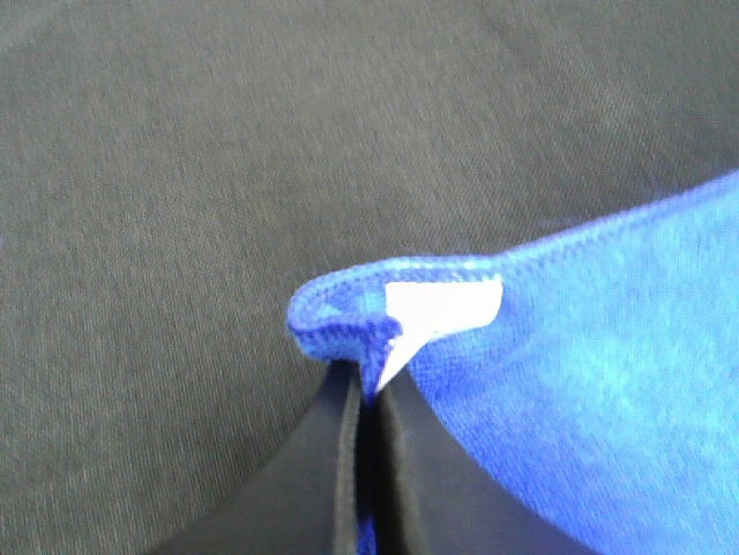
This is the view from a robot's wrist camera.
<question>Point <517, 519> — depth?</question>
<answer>0.066 m.</answer>
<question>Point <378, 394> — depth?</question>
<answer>0.101 m.</answer>
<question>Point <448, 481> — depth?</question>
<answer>0.075 m.</answer>
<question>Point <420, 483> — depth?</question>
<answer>0.074 m.</answer>
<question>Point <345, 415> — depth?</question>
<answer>0.092 m.</answer>
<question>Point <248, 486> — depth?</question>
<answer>0.073 m.</answer>
